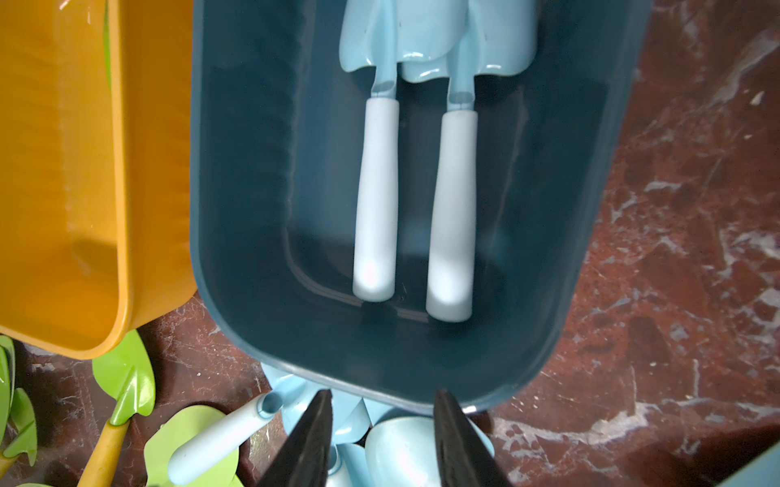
Holding the shovel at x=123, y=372 still, which way must the gripper be shifted, right or left as the camera sees it, to end up at the shovel?
left
A graduated filter darkens the photo progressively toward its bottom edge. Which of the pale handle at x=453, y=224 or the shovel gets darkened more?
the shovel
From the camera's view, the space between the shovel and the pale handle lies on which side of the shovel, right or left?
right
